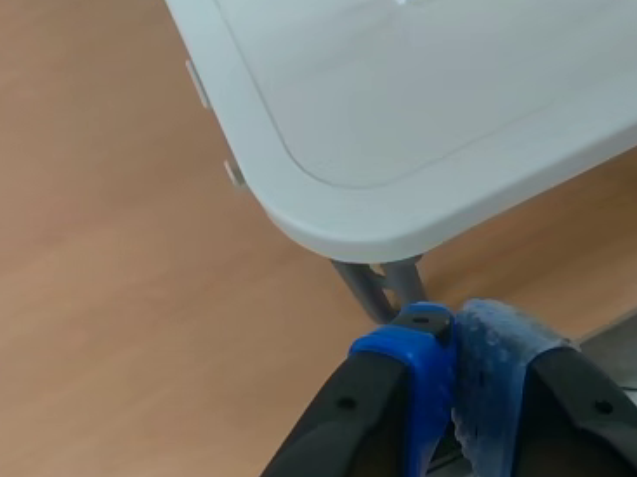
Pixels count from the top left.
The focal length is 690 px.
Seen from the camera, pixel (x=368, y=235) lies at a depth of 0.273 meters.
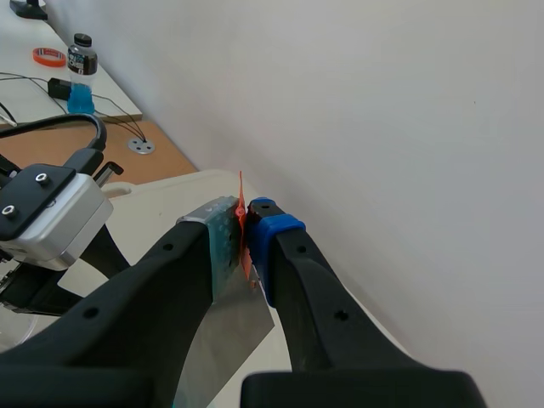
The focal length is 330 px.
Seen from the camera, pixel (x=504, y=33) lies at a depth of 0.454 meters.
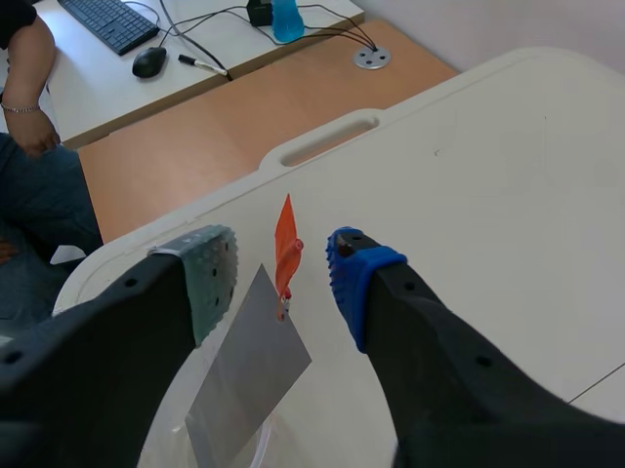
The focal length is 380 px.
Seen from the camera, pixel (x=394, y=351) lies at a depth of 0.079 meters.
